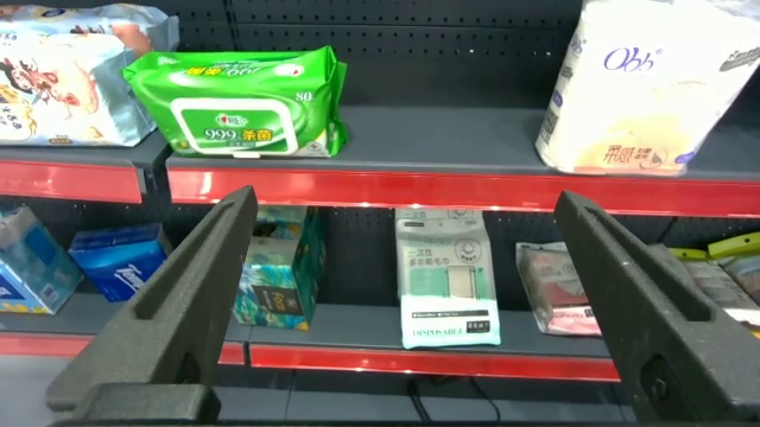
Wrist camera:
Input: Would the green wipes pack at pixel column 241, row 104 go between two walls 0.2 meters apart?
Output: Yes.
